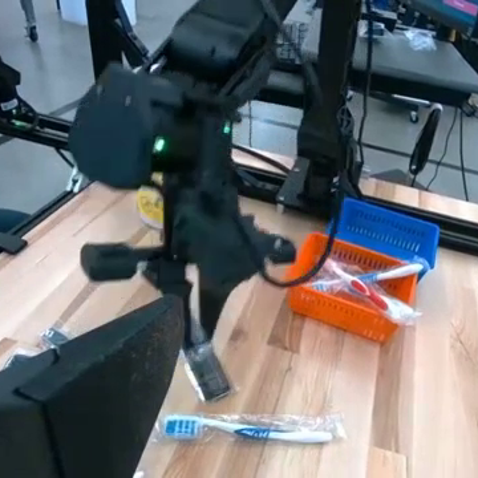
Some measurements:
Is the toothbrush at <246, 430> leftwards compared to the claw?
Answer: yep
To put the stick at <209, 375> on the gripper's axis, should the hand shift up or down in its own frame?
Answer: down
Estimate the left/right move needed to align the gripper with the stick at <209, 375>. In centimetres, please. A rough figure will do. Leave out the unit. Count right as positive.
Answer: -11
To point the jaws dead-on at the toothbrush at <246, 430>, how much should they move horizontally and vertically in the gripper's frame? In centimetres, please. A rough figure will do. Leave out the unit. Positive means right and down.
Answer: -6, 26
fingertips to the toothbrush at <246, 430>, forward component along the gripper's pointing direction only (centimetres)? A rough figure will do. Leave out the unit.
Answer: 23
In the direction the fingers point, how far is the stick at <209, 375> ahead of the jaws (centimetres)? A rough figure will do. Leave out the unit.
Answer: 28
